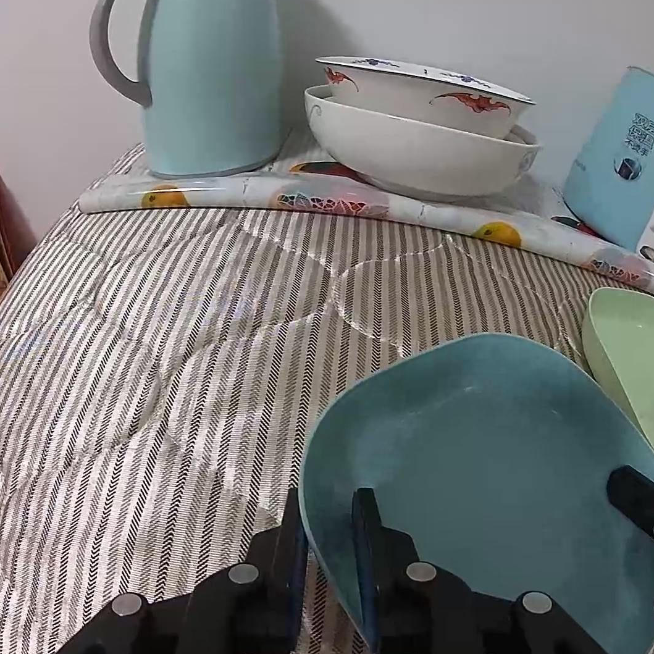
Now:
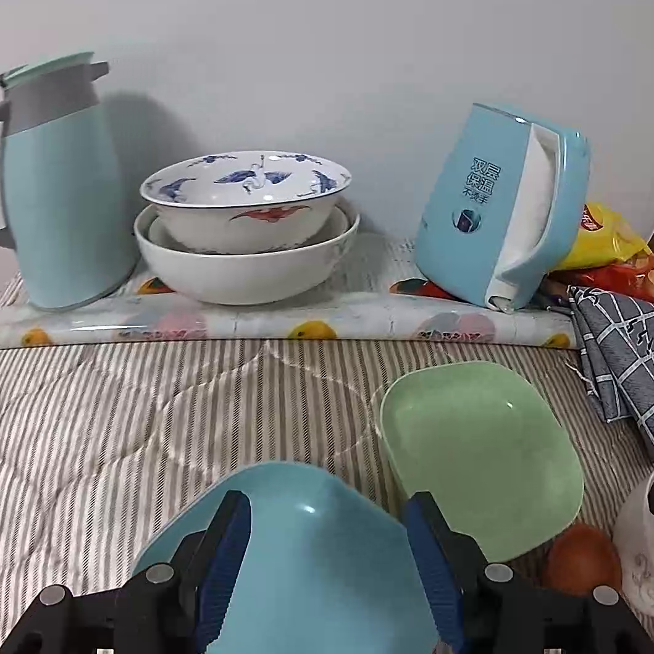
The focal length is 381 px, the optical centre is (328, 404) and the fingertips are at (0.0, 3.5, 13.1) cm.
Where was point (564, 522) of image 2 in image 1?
out of view
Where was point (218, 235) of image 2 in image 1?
[419, 111]
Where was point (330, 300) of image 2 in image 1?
[507, 212]
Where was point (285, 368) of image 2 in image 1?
[473, 263]
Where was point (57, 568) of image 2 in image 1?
[174, 456]
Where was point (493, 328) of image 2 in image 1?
[649, 274]
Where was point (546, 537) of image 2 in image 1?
out of view
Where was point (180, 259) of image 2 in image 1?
[376, 123]
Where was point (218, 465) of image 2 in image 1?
[416, 344]
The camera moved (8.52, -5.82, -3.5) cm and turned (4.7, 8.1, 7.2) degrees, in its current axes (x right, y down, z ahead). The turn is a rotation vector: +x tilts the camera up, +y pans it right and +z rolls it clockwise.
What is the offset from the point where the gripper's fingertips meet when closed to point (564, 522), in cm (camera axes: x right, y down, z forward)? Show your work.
In image 1: out of view, so can't triangulate
Depth ≈ 20.7 cm
Right of the camera ≈ 15.5 cm
Down from the camera ≈ 7.8 cm
Offset = (right, down, depth) - fingertips = (15.5, 7.8, 20.7) - (0.0, 3.5, 13.1) = (15.5, 4.3, 7.6) cm
Between the fingers? no
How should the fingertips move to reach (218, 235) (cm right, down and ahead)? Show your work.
In image 1: (419, 111)
Lens distortion: too large to triangulate
Depth ≈ 24.1 cm
Right of the camera ≈ -7.7 cm
Down from the camera ≈ -11.9 cm
Offset = (right, down, depth) - fingertips = (-7.7, -11.9, 24.1) - (0.0, 3.5, 13.1) = (-7.7, -15.4, 11.0) cm
Between the fingers? no
